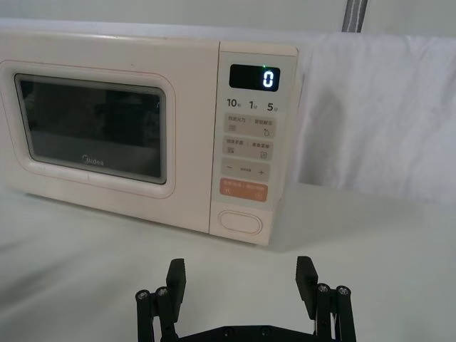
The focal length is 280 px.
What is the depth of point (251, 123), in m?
0.31
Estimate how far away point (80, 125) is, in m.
0.37
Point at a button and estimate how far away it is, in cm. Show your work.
Location: (243, 222)
Endpoints: (219, 217), (261, 226)
Apparent size = √((261 - 219)² + (226 - 217)²) = 43 px
Physical size ≈ 5.5 cm
Distance from the camera = focal length × physical size / apparent size = 280 × 5.5 / 43 = 35.8 cm
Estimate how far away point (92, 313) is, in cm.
26.6
